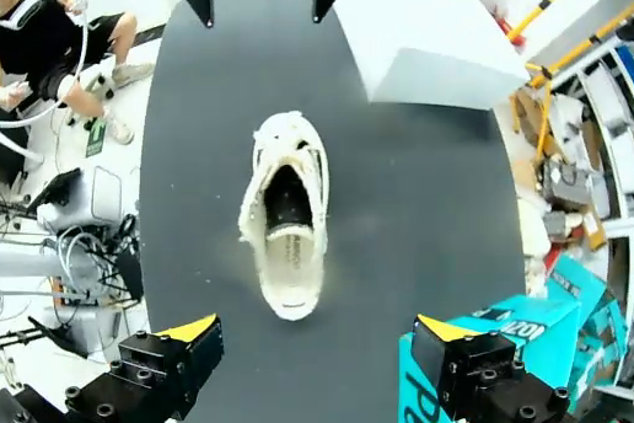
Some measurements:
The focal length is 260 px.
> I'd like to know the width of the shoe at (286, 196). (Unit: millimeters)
91
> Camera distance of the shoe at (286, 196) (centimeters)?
28.8
